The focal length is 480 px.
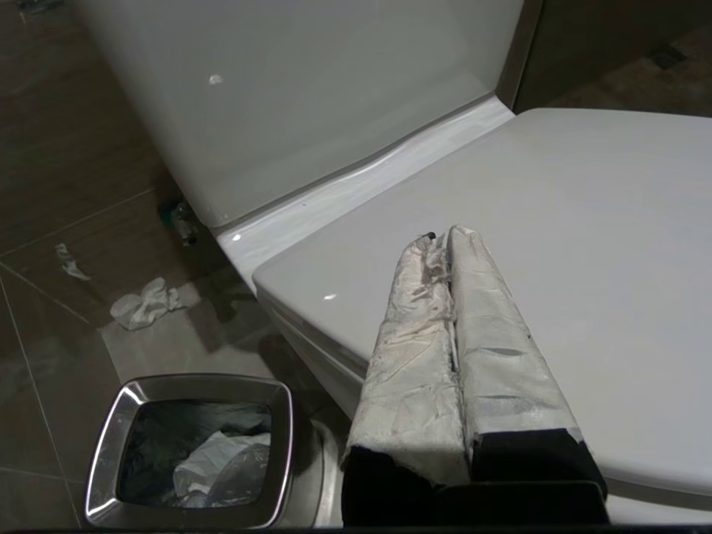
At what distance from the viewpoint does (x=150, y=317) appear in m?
0.97

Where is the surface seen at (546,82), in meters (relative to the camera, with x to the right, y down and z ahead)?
(0.431, -0.416, 1.045)

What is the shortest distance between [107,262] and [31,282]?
0.11 m

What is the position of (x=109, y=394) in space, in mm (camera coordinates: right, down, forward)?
(-422, 221, 856)

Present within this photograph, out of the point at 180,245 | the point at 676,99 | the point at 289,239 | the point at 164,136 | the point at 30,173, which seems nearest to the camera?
the point at 164,136

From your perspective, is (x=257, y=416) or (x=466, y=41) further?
(x=257, y=416)

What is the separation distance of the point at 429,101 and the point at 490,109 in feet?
0.31

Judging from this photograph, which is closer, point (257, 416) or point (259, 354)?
point (257, 416)

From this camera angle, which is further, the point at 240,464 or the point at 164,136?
the point at 240,464

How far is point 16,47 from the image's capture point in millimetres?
554

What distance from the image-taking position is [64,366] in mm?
763

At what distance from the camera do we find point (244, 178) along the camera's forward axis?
1.602 feet

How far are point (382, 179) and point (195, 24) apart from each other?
0.839 ft

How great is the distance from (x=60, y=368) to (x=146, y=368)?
20.4 centimetres

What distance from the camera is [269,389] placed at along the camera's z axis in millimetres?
595

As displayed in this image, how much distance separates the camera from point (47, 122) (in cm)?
62.7

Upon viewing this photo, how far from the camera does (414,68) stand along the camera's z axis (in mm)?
487

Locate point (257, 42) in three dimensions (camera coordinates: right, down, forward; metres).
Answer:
(-0.075, -0.174, 0.379)

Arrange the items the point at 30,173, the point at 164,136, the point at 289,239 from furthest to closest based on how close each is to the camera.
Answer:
the point at 30,173 > the point at 289,239 > the point at 164,136

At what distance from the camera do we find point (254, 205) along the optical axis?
0.52 meters

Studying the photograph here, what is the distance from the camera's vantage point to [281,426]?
57.2 centimetres

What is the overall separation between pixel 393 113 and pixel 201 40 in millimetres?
228

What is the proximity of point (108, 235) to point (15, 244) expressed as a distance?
0.396 feet
